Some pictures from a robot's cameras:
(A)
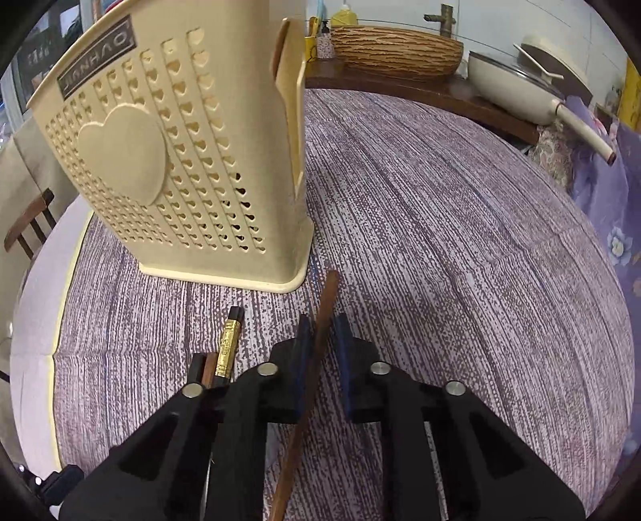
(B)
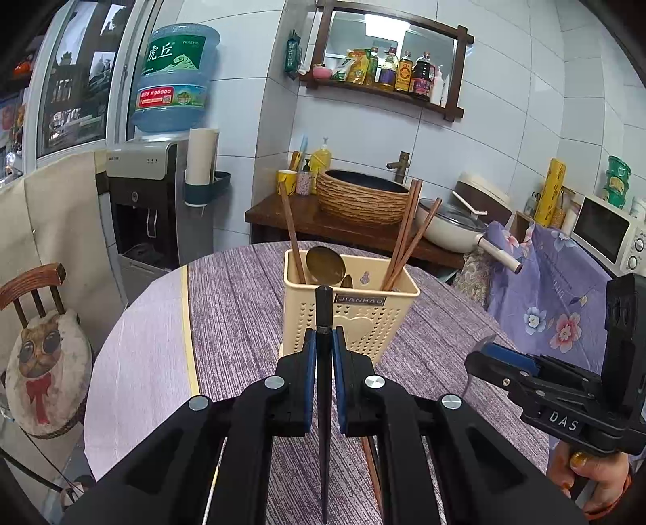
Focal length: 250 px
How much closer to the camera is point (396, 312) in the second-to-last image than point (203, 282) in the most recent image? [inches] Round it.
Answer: 12 inches
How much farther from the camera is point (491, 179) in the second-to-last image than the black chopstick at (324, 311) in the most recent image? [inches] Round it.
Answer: 3 inches
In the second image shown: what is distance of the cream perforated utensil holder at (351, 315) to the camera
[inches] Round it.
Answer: 10 inches
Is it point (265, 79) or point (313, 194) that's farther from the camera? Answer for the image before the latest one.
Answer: point (313, 194)
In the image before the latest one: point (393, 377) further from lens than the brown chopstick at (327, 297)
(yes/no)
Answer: no
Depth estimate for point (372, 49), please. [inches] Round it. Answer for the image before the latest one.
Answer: 16 inches
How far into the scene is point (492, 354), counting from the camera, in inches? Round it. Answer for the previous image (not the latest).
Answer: 4 inches
